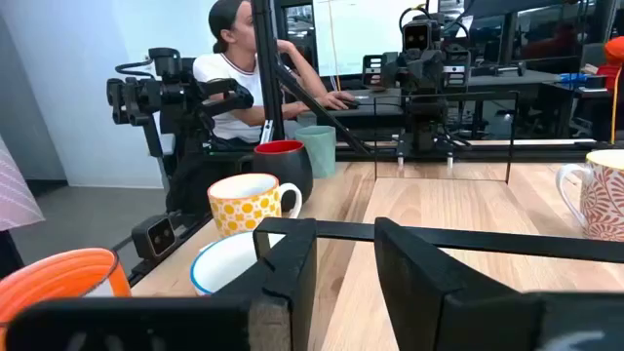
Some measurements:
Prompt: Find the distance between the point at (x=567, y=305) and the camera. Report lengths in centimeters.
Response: The depth is 3.5 centimeters.

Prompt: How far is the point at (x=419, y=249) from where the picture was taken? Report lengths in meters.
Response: 0.079 meters or so.

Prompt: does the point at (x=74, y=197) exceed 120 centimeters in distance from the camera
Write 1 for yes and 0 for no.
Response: 1

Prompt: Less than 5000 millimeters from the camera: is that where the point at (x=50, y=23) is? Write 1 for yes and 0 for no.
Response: 1

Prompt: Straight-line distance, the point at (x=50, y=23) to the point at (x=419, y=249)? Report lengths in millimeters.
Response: Just about 3178 millimeters.

